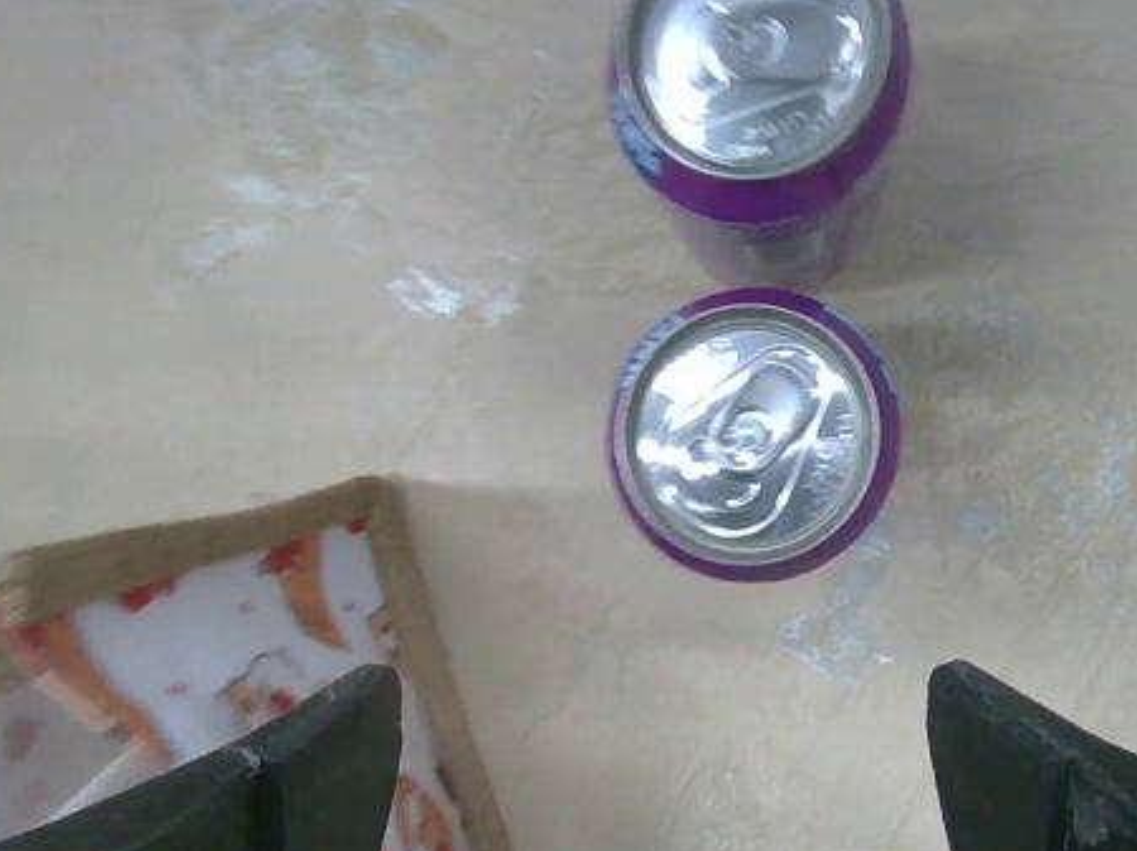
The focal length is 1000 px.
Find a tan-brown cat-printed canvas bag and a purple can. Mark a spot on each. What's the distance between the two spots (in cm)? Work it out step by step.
Tan-brown cat-printed canvas bag: at (185, 632), depth ~ 23.1 cm
Purple can: at (759, 69), depth ~ 19.8 cm
Difference in the image plane ~ 17.5 cm
Depth difference = 23.1 - 19.8 = 3.3 cm
Distance = sqrt(difference in the image plane**2 + depth difference**2) = sqrt(17.5**2 + 3.3**2) = 17.8 cm
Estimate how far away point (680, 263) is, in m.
0.316
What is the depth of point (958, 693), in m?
0.134
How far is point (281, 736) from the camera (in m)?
0.112
